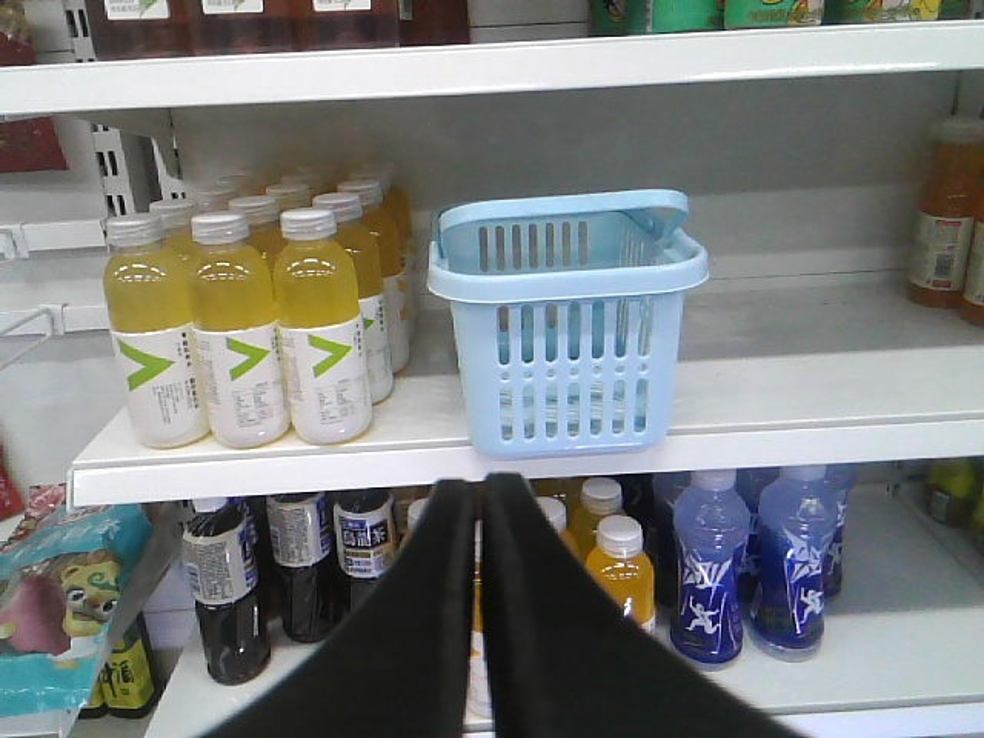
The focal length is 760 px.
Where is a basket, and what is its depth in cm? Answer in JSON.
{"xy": [565, 285], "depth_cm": 50.0}
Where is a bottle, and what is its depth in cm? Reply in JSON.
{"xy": [148, 300], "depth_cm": 57.5}
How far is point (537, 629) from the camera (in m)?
0.075
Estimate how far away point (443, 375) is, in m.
0.731
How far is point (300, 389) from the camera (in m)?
0.590
